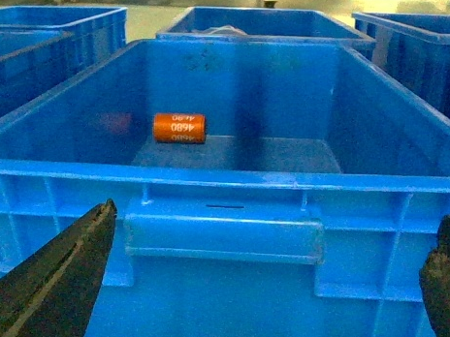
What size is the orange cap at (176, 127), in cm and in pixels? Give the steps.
Physical size ≈ 8.1 cm
Opposite edges: (152, 127), (205, 129)
Apparent size = √((205 − 152)² + (129 − 127)²) = 53 px
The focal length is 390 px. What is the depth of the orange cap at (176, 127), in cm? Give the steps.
Distance = focal length × physical size ÷ apparent size = 390 × 8.1 ÷ 53 = 59.6 cm
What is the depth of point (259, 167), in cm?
56.0
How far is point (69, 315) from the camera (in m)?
0.080
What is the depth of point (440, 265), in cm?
9.6
